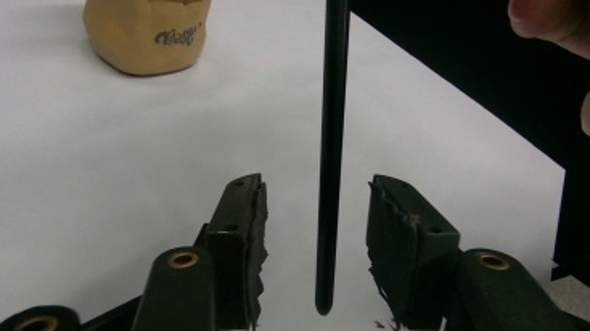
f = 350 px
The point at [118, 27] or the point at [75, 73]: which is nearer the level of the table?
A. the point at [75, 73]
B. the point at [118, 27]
A.
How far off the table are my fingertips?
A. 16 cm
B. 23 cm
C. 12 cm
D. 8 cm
D.
